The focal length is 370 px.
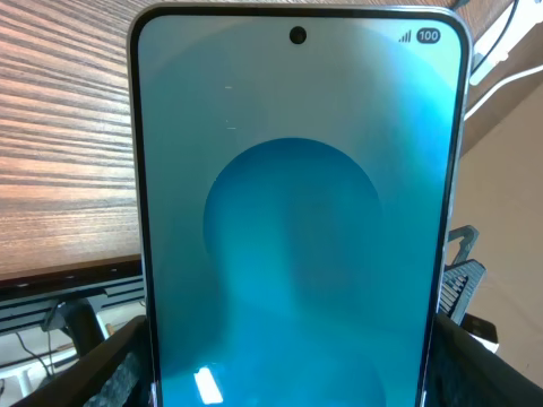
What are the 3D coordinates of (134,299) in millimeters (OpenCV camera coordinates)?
(-155, 108, 419)

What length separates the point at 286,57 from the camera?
0.243ft

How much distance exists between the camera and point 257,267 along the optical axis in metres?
0.08

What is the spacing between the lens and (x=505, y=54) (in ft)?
1.46

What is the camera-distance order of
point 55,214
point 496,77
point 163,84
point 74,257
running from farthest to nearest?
1. point 496,77
2. point 74,257
3. point 55,214
4. point 163,84

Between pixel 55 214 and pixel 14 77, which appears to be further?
pixel 55 214

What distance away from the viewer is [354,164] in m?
0.08

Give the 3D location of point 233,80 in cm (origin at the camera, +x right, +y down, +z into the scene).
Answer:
(-0.8, -2.5, 7.5)

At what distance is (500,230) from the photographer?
2.577 feet

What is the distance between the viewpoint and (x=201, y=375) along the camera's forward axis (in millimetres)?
91

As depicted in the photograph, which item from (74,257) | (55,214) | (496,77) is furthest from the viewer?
(496,77)

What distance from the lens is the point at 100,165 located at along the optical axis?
267 mm

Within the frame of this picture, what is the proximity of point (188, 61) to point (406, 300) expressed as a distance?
0.07 m

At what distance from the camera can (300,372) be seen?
9.1 centimetres

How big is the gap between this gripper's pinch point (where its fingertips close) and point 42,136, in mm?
205

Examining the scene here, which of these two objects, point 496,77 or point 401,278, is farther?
point 496,77

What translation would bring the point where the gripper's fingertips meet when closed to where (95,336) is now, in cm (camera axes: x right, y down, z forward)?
(-17.7, 9.7, 27.3)

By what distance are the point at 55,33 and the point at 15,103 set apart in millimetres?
46

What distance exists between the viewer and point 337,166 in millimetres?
79

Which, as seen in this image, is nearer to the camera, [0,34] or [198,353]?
[198,353]

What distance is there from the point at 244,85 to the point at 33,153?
20.9cm

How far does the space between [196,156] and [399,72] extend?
0.150ft

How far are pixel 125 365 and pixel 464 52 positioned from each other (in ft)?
0.32

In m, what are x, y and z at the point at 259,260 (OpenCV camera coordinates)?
(-0.003, 0.013, 0.084)

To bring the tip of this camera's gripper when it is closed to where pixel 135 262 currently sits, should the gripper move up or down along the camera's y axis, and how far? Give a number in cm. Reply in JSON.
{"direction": "down", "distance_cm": 2.8}

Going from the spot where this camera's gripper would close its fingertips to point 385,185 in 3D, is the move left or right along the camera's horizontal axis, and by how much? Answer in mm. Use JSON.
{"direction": "right", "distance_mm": 21}
